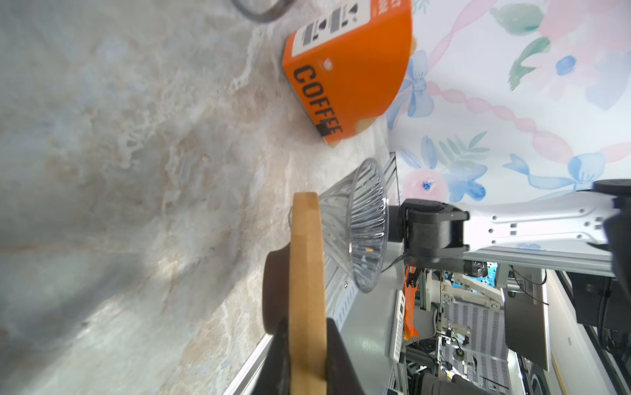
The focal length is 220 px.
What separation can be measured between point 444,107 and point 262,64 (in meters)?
0.527

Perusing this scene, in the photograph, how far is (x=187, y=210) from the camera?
0.142 meters

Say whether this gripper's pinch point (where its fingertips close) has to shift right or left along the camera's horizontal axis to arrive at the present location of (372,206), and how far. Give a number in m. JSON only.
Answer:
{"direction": "right", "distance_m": 0.049}

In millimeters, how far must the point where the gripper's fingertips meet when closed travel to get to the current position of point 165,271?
94

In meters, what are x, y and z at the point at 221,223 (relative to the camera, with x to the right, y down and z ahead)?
(-0.066, 0.015, 0.163)

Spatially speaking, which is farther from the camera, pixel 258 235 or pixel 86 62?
pixel 258 235

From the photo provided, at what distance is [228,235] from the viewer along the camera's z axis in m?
0.169

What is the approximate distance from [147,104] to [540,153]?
718 mm

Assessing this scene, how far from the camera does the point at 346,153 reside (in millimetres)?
353

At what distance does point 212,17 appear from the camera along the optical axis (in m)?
0.157

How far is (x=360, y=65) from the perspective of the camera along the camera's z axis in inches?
7.79

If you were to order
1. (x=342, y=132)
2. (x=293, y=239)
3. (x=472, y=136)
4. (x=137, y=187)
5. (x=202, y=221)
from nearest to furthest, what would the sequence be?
(x=293, y=239) → (x=137, y=187) → (x=202, y=221) → (x=342, y=132) → (x=472, y=136)

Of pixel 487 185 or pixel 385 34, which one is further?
pixel 487 185

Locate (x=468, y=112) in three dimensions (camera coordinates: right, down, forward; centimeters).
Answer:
(37.9, -20.1, 53.0)

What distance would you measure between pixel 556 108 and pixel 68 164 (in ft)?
2.410

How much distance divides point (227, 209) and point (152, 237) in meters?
0.051

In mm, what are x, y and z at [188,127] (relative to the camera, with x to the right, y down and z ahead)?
(-79, -44, 142)

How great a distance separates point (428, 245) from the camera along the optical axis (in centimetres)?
33.7

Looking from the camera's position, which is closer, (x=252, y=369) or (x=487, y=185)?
(x=252, y=369)

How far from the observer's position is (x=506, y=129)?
51.0 cm

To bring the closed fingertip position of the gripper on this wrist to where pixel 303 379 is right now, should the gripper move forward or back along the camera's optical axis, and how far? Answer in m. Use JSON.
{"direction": "back", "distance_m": 0.027}

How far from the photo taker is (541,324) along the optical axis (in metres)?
0.697

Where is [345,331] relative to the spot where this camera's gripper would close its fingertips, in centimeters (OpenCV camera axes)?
(5.5, 13.9, 25.3)

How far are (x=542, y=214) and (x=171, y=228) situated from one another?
444mm

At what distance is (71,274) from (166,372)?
0.248 feet

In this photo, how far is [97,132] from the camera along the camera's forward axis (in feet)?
0.348

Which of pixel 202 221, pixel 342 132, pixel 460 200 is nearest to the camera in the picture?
pixel 202 221
